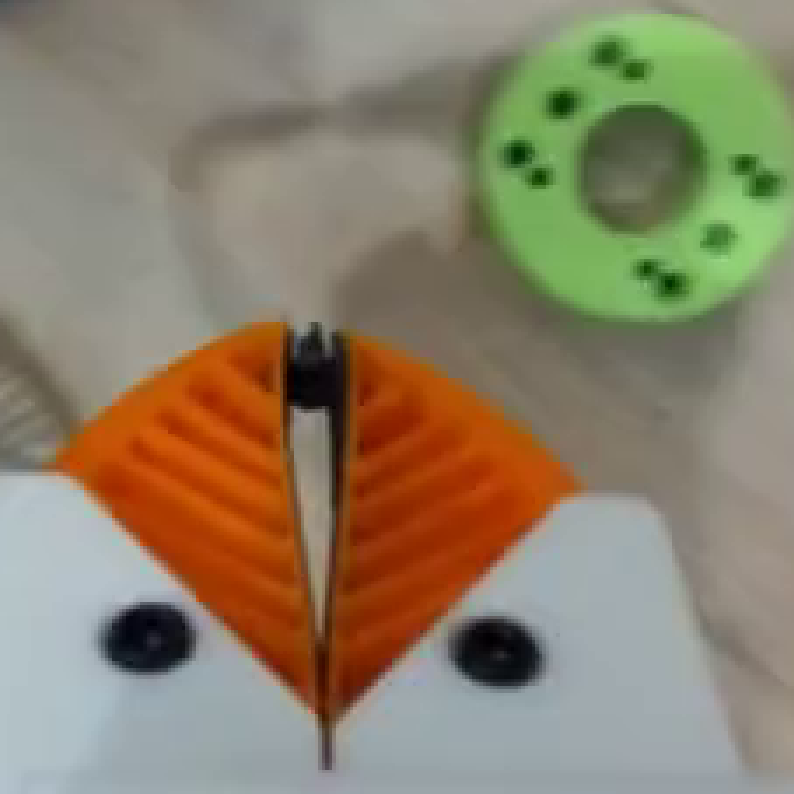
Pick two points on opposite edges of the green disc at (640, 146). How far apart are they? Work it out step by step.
Physical size ≈ 8.5 cm
Endpoints: (640, 15), (640, 320)
Size in pixels = 320 - 15 = 305 px
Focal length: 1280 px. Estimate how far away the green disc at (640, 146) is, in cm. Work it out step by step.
Distance from the camera = focal length × physical size / size in pixels = 1280 × 8.5 / 305 = 35.7 cm
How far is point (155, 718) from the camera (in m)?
0.131
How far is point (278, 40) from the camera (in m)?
0.383
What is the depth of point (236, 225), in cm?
39.2
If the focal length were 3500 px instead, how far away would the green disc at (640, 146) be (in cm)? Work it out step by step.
Distance from the camera = focal length × physical size / size in pixels = 3500 × 8.5 / 305 = 97.5 cm
